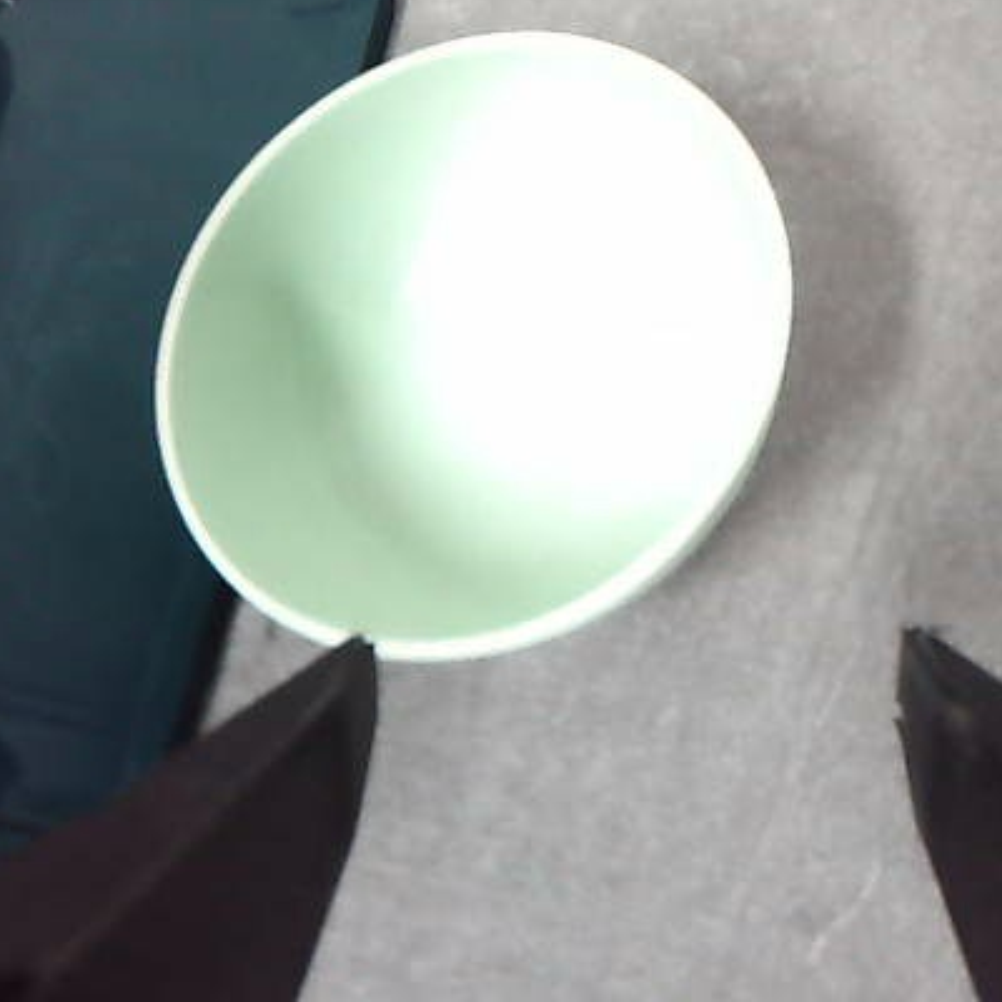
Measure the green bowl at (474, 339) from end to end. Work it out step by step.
True size ≈ 13.5 cm
Endpoints: (176, 498), (772, 200)
Size in pixels = √((772 - 176)² + (498 - 200)²) = 666 px
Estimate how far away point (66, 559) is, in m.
0.294
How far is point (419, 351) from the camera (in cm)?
29.7
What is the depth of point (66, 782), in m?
0.271
